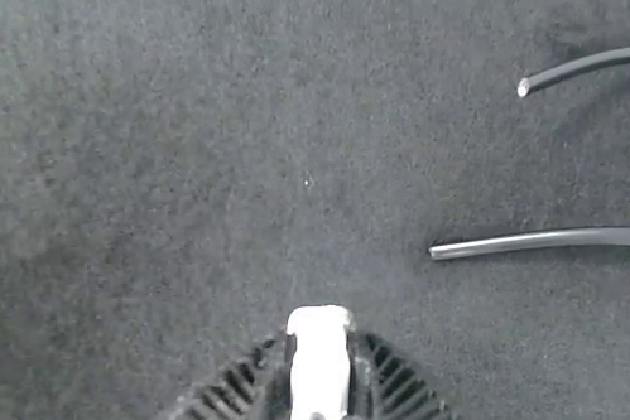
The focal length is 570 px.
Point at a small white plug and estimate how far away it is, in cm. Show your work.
Pixel: (318, 367)
Endpoints: (291, 377), (349, 380)
Span in the image = sqrt((349 - 291)^2 + (380 - 377)^2) = 58 px
Physical span: about 1.2 cm
Distance = focal length * physical span / span in the image = 570 * 1.2 / 58 = 11.8 cm
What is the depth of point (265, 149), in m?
0.17
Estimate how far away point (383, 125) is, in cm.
16.8
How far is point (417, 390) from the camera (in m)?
0.11
